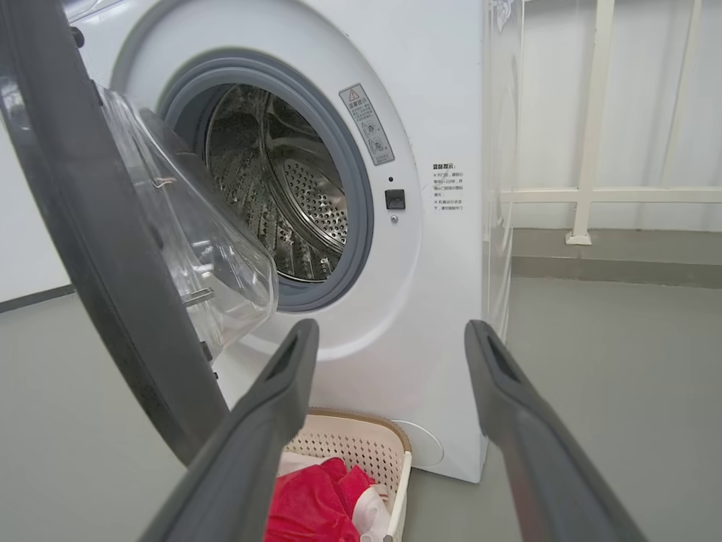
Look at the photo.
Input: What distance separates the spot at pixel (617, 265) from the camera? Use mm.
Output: 1063
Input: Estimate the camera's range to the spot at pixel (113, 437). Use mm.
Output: 777
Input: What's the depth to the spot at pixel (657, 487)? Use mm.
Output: 505
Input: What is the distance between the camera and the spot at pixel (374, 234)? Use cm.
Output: 43.8
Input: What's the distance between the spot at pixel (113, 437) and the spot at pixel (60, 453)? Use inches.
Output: 4.2
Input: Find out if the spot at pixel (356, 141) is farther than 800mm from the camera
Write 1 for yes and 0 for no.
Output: 0
